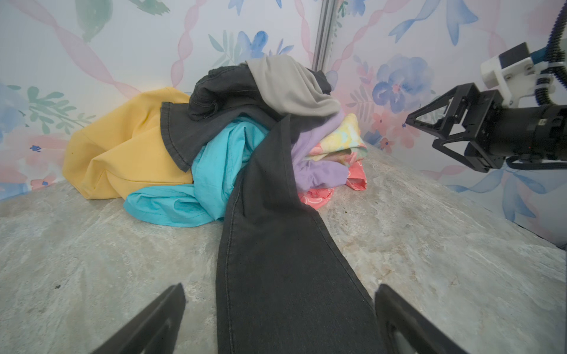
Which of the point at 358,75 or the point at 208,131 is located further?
the point at 358,75

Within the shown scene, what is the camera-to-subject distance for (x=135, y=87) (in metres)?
0.42

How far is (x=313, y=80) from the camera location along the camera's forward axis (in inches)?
14.37

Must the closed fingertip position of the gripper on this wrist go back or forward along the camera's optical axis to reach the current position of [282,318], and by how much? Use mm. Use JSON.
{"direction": "forward", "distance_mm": 159}

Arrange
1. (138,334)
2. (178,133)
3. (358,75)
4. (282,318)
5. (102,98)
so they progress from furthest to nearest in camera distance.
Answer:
(358,75) > (102,98) > (178,133) > (282,318) > (138,334)

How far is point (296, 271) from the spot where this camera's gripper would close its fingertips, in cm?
21.6

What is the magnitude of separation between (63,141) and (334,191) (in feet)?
1.82

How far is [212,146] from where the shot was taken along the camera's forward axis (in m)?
0.33

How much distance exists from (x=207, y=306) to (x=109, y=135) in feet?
1.14

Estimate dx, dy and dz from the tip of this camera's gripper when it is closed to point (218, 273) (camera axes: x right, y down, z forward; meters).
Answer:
(-0.086, 0.072, 0.186)

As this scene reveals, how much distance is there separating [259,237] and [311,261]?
8.8 cm

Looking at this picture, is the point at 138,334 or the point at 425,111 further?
the point at 425,111

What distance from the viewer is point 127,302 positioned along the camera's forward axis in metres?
0.26

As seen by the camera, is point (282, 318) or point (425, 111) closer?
point (282, 318)

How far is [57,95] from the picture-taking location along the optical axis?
0.35 m

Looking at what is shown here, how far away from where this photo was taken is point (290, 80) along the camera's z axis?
341 mm

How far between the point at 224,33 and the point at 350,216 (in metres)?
0.49

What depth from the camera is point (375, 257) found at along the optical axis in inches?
13.00

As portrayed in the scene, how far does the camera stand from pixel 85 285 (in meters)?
0.27

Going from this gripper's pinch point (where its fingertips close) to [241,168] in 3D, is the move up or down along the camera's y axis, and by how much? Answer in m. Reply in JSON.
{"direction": "up", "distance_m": 0.071}

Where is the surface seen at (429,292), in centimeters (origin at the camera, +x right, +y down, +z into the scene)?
(22.6, 15.7, 29.8)

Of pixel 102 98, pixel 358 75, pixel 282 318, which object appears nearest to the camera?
pixel 282 318

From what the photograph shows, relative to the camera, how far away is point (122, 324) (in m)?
0.24

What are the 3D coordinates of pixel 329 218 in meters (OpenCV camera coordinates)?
(0.096, 0.068, 0.380)

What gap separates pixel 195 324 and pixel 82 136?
1.216 ft

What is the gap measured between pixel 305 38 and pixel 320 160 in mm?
474

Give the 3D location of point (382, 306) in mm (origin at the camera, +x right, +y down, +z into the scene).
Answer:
(46, 52, 88)
